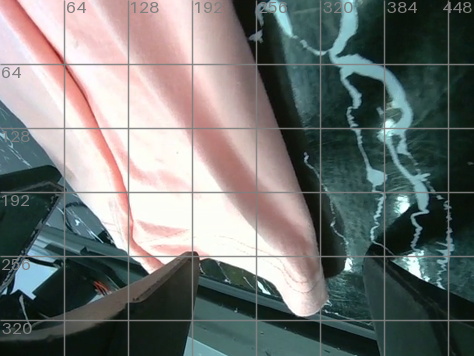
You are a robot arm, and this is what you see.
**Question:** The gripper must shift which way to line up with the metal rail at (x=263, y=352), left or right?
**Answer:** left

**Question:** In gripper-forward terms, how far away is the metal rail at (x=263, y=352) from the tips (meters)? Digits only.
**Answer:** 0.028

